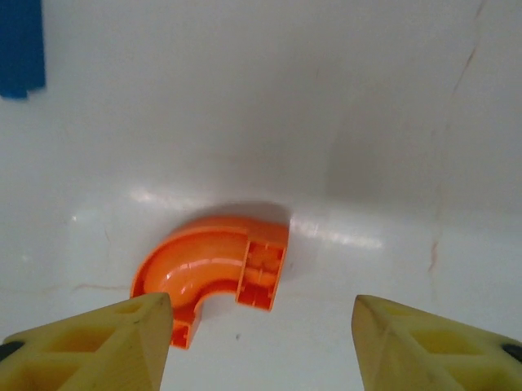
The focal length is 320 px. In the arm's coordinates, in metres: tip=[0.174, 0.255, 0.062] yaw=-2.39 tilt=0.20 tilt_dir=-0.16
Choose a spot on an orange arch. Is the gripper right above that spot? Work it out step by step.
Orange arch: at (214, 269)
Spot straight below the gripper: (273, 257)
Error right in the image ≈ -0.024 m
Error up in the image ≈ -0.010 m
Image right, in the arm's axes = (cos(yaw), sin(yaw)) = (cos(-2.39), sin(-2.39)) = (-0.731, -0.683)
Image up, in the arm's axes = (-sin(yaw), cos(yaw)) = (0.683, -0.731)
Move = error right * image right + error up * image up = -0.024 * (-0.731, -0.683) + (-0.010) * (0.683, -0.731) = (0.011, 0.024) m
Goal = tip + move = (0.174, 0.255) + (0.011, 0.024) = (0.185, 0.279) m
Distance to move = sqrt(0.011^2 + 0.024^2) = 0.026 m
Lined up (within 0.02 m)? 0.026 >= 0.02, so no
